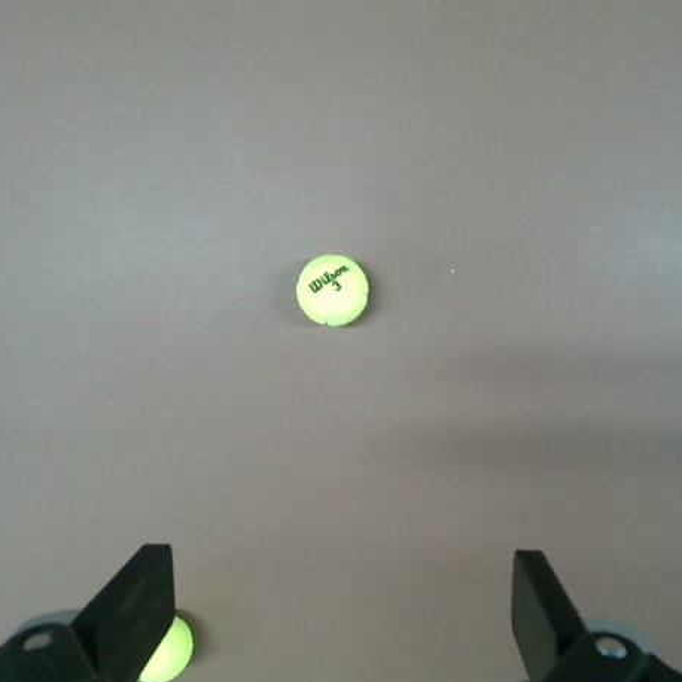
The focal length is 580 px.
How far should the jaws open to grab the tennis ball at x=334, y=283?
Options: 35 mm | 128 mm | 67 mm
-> 67 mm
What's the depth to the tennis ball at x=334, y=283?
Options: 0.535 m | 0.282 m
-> 0.535 m
